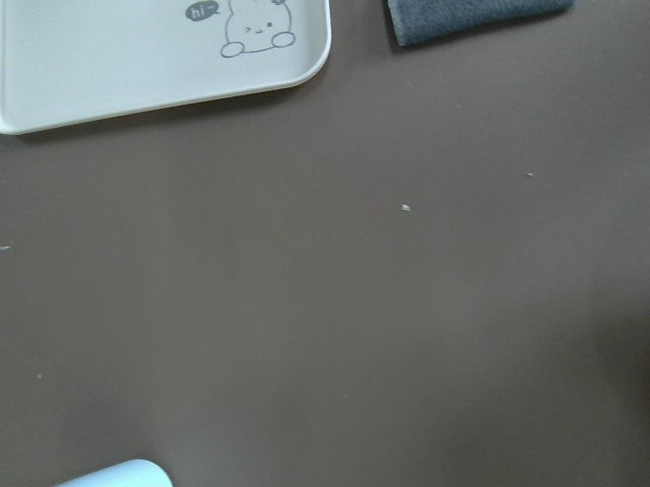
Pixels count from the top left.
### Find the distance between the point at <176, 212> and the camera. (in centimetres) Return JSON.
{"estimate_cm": 36.2}

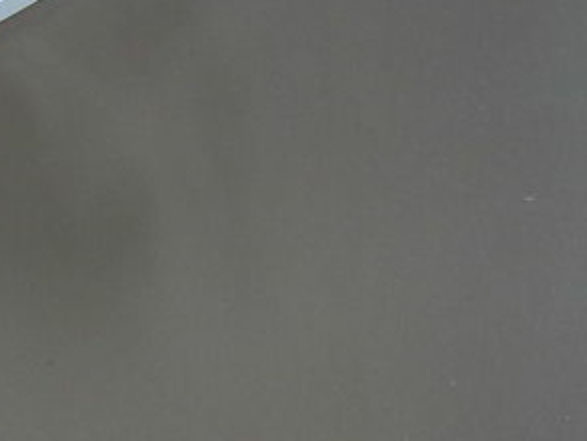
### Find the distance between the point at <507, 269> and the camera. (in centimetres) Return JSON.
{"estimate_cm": 38.0}

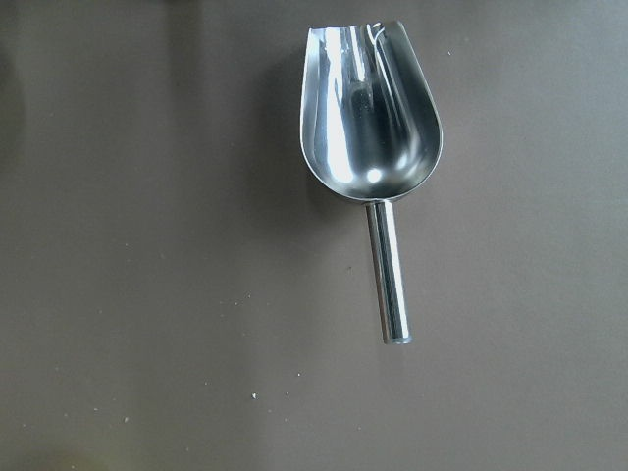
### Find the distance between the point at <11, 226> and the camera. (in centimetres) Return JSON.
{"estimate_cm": 34.3}

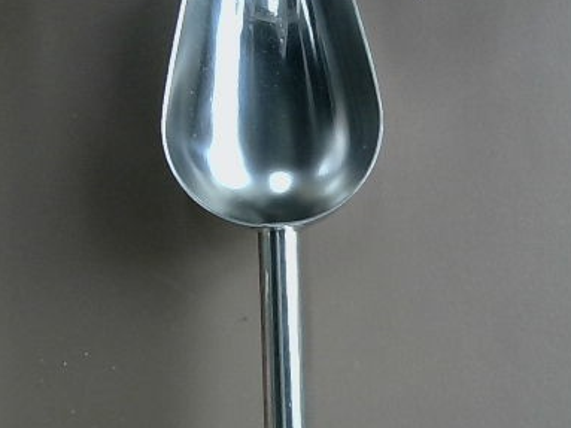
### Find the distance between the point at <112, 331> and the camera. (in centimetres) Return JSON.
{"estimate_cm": 34.5}

